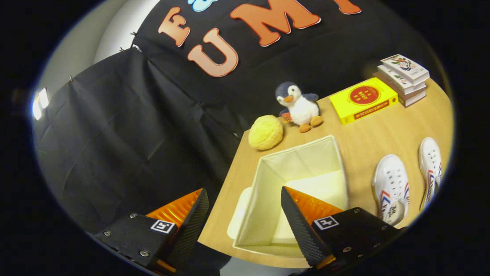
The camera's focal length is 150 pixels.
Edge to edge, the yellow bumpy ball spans 0.142 m.
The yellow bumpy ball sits 0.576 m from the camera.
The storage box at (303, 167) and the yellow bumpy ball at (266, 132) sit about 0.264 m from each other.
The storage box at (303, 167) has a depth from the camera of 0.342 m.
